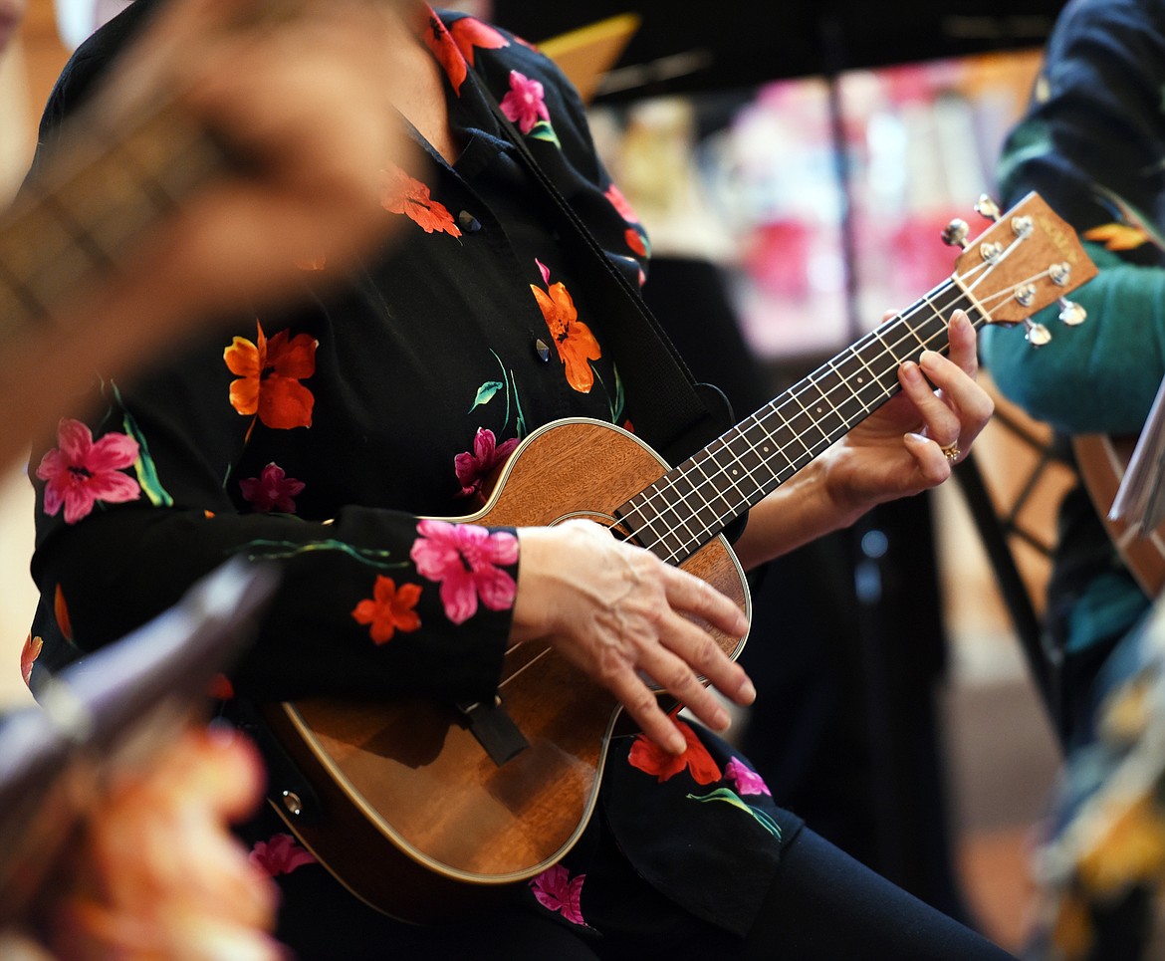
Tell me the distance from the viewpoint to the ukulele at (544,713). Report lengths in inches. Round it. 45 inches
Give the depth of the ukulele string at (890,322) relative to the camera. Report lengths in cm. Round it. 131 centimetres
